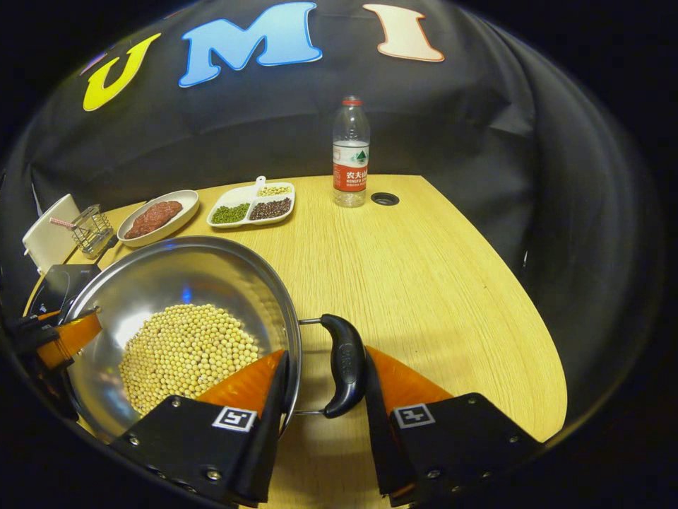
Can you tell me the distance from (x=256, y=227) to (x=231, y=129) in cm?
30.8

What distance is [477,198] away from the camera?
524 mm

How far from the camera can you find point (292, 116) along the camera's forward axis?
0.41 m

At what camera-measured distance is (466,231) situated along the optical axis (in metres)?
0.34

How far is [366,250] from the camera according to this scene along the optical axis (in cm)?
30.2

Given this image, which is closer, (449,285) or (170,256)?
(170,256)

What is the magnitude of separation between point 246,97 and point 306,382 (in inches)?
22.96

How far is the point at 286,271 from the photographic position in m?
0.27

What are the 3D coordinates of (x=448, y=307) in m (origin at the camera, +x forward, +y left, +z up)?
(0.227, -0.123, -0.065)

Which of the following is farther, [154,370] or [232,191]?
[232,191]

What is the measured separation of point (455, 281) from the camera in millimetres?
255

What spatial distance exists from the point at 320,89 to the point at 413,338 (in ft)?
1.75

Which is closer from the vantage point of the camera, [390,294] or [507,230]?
[390,294]

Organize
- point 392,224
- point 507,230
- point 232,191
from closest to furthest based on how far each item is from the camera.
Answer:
1. point 392,224
2. point 232,191
3. point 507,230

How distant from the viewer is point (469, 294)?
0.24 m

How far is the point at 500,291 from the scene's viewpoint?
24.0 cm

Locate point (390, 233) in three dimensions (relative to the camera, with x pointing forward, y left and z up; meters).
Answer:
(0.333, -0.077, 0.035)

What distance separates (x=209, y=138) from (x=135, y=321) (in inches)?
18.70

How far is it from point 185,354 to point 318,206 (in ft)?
1.09

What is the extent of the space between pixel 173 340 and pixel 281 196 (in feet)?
1.08

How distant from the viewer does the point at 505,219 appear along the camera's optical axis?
0.52 m

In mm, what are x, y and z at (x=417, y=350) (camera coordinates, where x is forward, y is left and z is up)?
(187, -76, -102)

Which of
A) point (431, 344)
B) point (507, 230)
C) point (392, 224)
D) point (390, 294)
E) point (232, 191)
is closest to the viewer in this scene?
point (431, 344)
